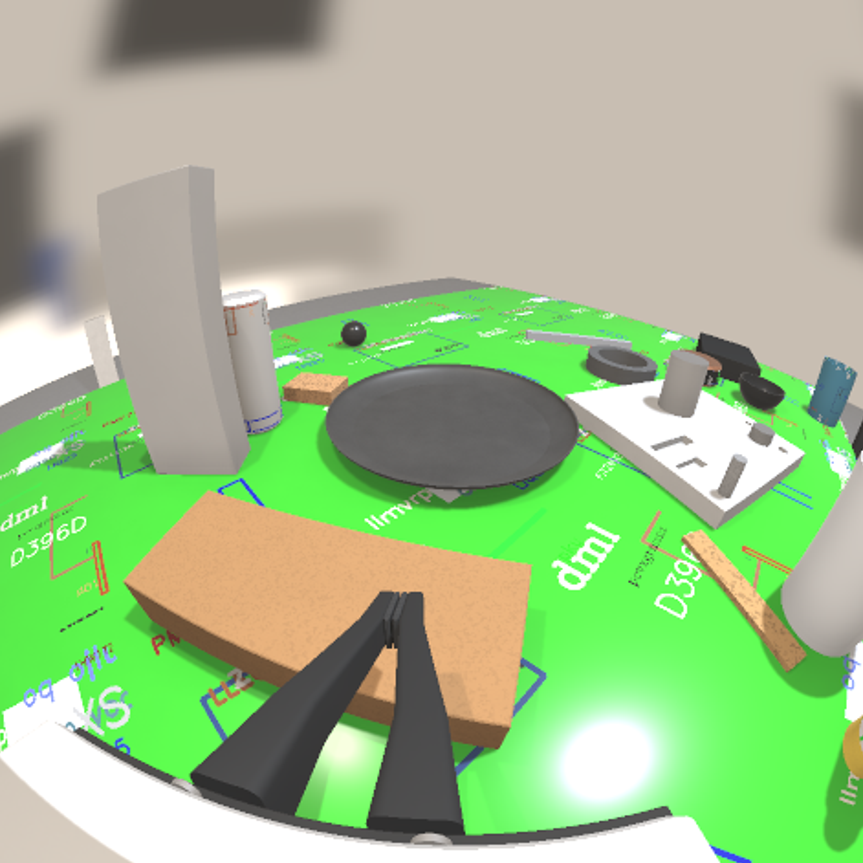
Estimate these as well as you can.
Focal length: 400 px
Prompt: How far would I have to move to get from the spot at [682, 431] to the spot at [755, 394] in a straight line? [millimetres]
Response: 237

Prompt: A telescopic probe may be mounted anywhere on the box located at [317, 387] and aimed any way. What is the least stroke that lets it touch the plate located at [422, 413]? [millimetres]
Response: 15

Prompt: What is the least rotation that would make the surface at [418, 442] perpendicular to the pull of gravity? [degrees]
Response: 0

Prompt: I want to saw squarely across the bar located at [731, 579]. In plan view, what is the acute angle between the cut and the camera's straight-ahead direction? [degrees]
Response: 79

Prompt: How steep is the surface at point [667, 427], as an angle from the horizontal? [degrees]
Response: 1

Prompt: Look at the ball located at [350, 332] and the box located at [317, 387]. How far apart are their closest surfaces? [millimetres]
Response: 135

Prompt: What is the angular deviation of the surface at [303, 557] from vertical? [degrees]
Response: 90

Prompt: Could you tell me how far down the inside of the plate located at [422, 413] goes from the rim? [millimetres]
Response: 16

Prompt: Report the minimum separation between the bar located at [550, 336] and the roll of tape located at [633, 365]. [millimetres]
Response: 69

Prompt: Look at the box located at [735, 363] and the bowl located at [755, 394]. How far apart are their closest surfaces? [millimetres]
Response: 37

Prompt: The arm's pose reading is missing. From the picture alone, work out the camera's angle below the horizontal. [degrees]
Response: 30

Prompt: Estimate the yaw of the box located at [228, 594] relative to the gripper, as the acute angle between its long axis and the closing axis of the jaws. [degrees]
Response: 12

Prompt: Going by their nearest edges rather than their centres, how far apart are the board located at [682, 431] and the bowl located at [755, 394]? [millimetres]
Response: 91

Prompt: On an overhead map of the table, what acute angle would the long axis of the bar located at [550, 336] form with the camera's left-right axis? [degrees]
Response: 5

